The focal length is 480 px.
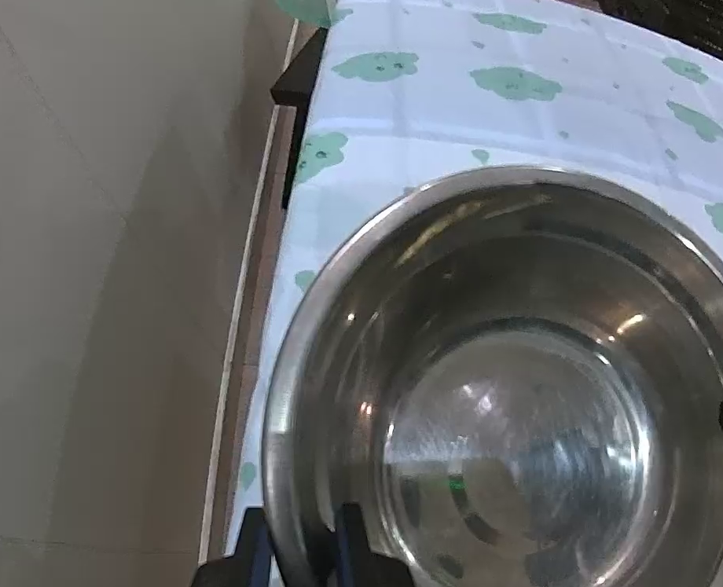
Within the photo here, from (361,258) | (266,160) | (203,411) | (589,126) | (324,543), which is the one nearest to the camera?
(324,543)

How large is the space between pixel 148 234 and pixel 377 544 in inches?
22.64

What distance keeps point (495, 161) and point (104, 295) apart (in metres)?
0.437

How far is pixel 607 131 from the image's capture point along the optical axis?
327 mm

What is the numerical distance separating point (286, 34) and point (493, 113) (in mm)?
1345

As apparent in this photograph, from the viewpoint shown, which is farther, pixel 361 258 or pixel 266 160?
pixel 266 160

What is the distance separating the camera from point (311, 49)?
0.924 m

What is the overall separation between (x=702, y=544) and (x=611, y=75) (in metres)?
0.395

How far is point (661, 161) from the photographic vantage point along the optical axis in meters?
0.315

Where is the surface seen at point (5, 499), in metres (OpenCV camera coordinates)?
(-0.308, 0.164, 0.303)

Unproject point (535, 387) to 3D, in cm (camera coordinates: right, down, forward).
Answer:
(6.9, 3.4, 17.9)

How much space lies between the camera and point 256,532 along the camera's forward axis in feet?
0.317

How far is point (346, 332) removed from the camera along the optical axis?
14.4 cm

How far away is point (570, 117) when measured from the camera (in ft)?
1.089

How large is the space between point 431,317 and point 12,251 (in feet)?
1.220

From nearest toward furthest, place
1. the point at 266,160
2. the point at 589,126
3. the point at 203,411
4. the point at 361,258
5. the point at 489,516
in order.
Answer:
the point at 361,258, the point at 489,516, the point at 589,126, the point at 203,411, the point at 266,160

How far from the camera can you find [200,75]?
0.768 metres

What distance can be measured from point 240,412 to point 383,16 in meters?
0.810

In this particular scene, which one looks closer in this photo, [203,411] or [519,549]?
[519,549]

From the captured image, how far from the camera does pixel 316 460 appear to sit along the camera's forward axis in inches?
5.09

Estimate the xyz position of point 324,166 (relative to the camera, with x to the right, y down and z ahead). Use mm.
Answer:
(-22, -83, 303)

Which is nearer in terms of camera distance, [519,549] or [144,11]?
[519,549]

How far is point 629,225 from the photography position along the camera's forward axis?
15.2cm
